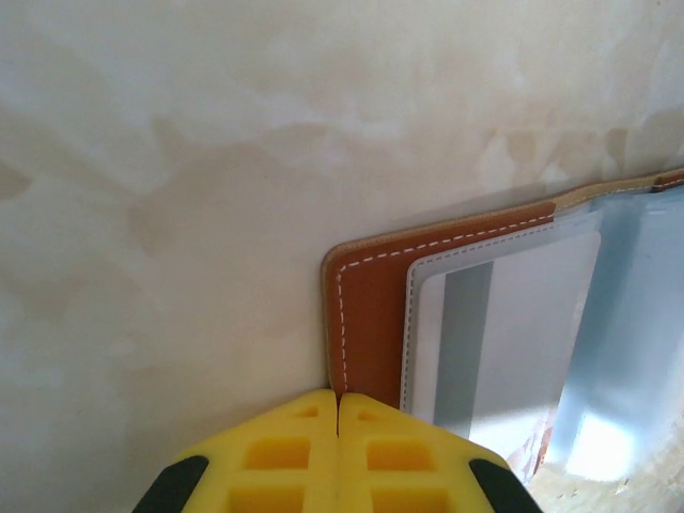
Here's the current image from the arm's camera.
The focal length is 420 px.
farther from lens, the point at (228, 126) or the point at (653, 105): the point at (653, 105)
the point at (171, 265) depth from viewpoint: 64 millimeters
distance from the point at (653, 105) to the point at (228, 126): 113 millimeters
